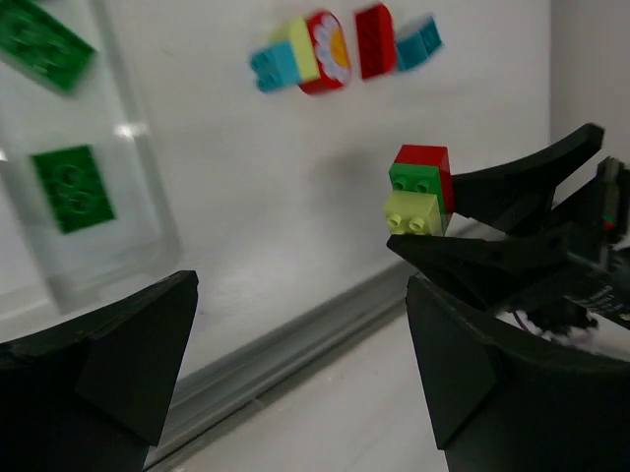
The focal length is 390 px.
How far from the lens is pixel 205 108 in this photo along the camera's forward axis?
0.960 ft

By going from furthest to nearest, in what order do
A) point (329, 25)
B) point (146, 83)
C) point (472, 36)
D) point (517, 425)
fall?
point (472, 36)
point (329, 25)
point (146, 83)
point (517, 425)

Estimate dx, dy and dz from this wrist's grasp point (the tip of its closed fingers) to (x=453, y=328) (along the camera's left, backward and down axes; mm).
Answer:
(-42, 51, 6)

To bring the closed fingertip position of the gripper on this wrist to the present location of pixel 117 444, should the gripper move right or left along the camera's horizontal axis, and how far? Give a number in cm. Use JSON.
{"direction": "left", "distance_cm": 4.2}

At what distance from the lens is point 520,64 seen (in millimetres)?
591

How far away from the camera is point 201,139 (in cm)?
29.3

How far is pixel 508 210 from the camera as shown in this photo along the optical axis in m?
0.28

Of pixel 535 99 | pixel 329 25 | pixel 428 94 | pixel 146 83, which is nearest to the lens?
pixel 146 83

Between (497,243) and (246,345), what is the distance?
8.81 inches

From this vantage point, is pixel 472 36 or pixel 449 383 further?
pixel 472 36

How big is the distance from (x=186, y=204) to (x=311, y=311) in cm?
16.5

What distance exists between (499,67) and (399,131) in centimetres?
24.7

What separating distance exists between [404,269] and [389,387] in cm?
14.6

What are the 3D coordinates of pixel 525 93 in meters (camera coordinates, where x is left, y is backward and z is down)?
(-0.336, -0.612, -0.233)

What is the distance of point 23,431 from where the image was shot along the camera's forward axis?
0.06 m

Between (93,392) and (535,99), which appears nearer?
(93,392)

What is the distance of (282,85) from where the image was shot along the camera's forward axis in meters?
0.31

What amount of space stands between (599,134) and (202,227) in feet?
0.90

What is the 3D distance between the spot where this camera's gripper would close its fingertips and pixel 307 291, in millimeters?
232

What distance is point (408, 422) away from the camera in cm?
51.6

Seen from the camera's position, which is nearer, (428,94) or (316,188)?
(316,188)

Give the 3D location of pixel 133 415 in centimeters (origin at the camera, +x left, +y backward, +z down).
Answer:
(4.7, -10.0, 4.6)

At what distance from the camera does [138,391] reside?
10.3 cm

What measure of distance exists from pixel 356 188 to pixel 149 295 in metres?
0.31

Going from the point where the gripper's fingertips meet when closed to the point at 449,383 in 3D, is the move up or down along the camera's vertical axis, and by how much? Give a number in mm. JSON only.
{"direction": "down", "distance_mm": 21}

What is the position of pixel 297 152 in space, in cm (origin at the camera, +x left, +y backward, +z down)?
(1.6, -35.1, -7.9)

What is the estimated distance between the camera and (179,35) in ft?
0.90
